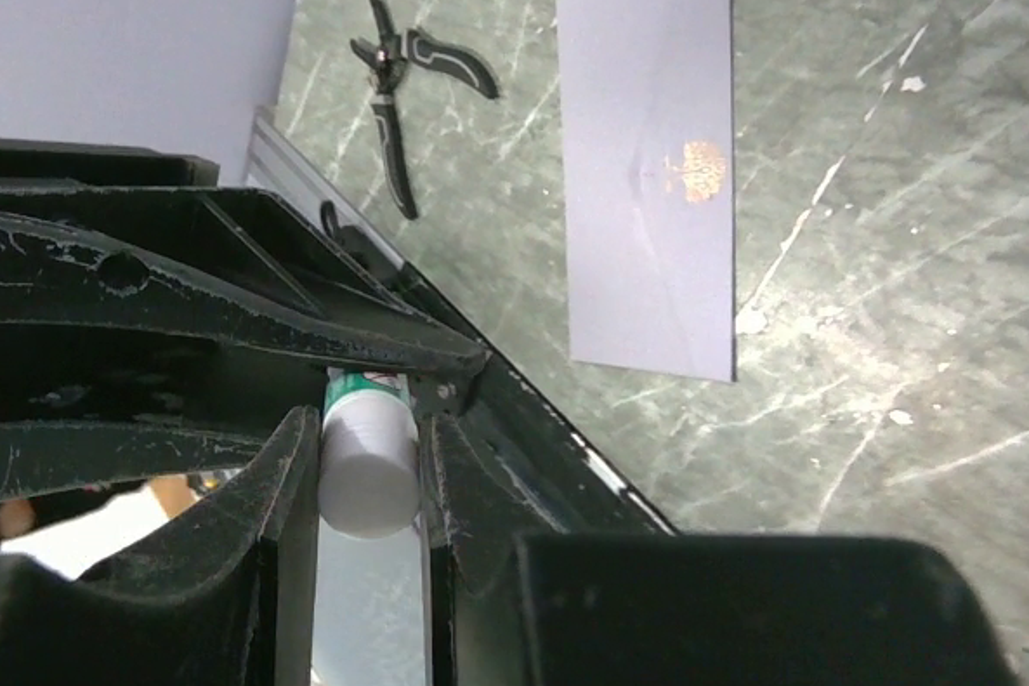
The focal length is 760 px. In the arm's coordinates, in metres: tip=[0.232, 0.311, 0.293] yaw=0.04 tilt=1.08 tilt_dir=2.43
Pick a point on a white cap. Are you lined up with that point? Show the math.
White cap: at (368, 473)
Spot straight below the gripper: (947, 288)
Error right in the picture: about 0.014 m (measured in the arm's xy plane; from this camera angle, the point appears left of the landing spot)
Error up in the picture: about -0.004 m
Picture right, in the arm's axes = (cos(yaw), sin(yaw)) = (cos(0.04), sin(0.04)) = (0.999, 0.040)
Picture up, in the arm's axes = (-sin(yaw), cos(yaw)) = (-0.040, 0.999)
Move = error right * picture right + error up * picture up = 0.014 * (0.999, 0.040) + (-0.004) * (-0.040, 0.999) = (0.014, -0.003) m
New position = tip + move = (0.232, 0.311) + (0.014, -0.003) = (0.246, 0.308) m
Distance to move = sqrt(0.014^2 + (-0.003)^2) = 0.014 m
Lined up (within 0.02 m)? 0.014 < 0.02, so yes
